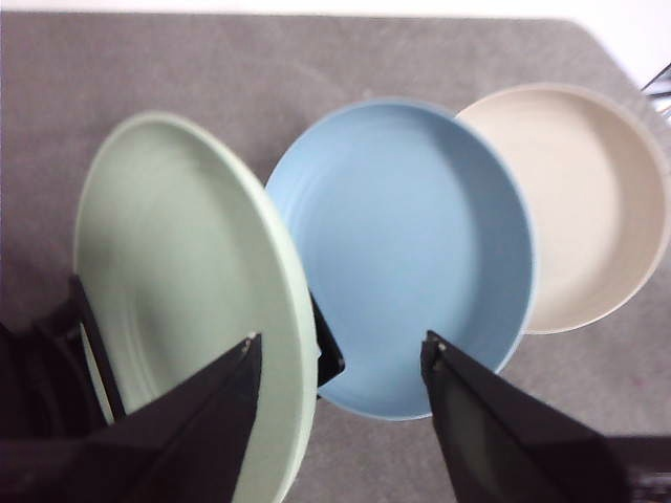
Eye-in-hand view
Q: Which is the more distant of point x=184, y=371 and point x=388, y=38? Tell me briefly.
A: Between point x=184, y=371 and point x=388, y=38, the greater distance from the camera belongs to point x=388, y=38.
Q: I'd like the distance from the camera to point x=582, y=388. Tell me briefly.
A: Looking through the camera, point x=582, y=388 is about 44.7 cm away.
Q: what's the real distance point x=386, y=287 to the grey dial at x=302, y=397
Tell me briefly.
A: No grey dial in view, so I can't say.
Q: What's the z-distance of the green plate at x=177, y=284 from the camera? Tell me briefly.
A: The distance between the lens and the green plate at x=177, y=284 is 25.3 cm.
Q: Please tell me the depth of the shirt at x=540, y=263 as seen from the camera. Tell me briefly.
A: The camera can't see the shirt from here.
